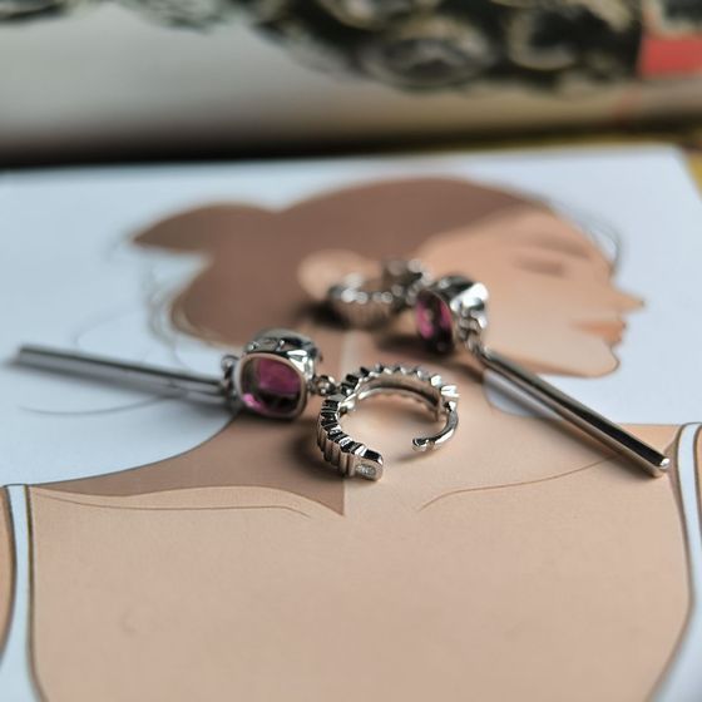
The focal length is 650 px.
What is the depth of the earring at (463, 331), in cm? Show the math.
Endpoints: (329, 290), (668, 458)
Physical size ≈ 4.7 cm
Size in pixels = √((668 - 329)² + (458 - 290)²) = 378 px
Distance = focal length · physical size / size in pixels = 650 · 4.7 / 378 = 8.1 cm
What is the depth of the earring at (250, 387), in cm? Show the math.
Endpoints: (16, 354), (382, 458)
Physical size ≈ 4.1 cm
Size in pixels = √((382 - 16)² + (458 - 354)²) = 380 px
Distance = focal length · physical size / size in pixels = 650 · 4.1 / 380 = 7.0 cm
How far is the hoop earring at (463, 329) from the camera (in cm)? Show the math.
Endpoints: (327, 290), (669, 462)
Physical size ≈ 4.8 cm
Size in pixels = √((669 - 327)² + (462 - 290)²) = 383 px
Distance = focal length · physical size / size in pixels = 650 · 4.8 / 383 = 8.1 cm
